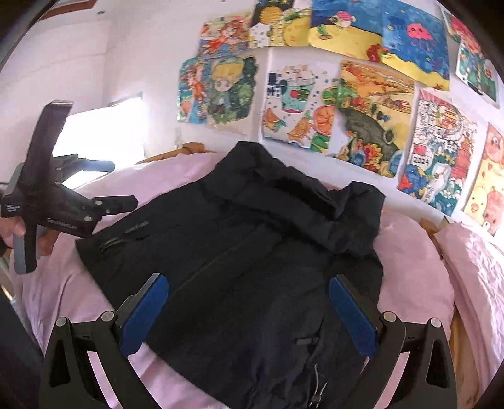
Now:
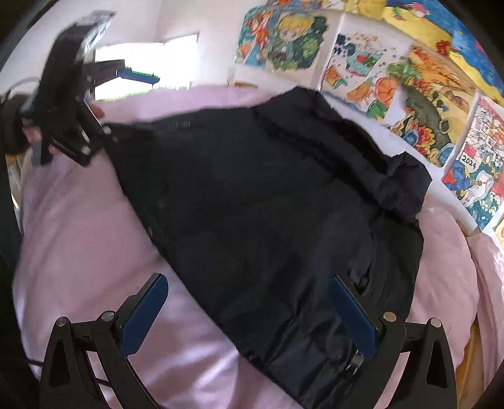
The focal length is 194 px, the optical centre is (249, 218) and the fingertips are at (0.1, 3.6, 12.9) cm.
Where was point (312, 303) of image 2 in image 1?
[265, 373]
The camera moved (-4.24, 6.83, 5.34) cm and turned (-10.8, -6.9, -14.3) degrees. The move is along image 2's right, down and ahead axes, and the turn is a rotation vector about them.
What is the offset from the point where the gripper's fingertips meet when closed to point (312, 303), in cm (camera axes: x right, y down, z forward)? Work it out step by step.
Match in image 1: (265, 373)
Lens distortion: too large to triangulate
Estimated depth: about 12.3 cm
Right of the camera: about 4.4 cm
Down from the camera: about 6.0 cm
Offset = (right, down, depth) - fingertips = (4.4, 6.0, 12.3) - (0.1, 3.6, 12.9) = (4.3, 2.4, -0.6) cm
Is that point where the fingertips would close? no
